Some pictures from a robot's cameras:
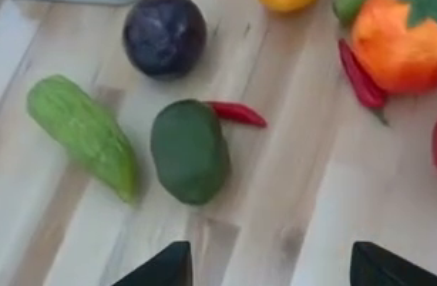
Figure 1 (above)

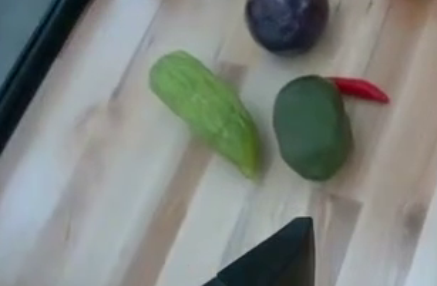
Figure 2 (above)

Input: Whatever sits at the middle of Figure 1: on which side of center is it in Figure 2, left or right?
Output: right
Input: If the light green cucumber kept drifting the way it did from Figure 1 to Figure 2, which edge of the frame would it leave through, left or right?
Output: right
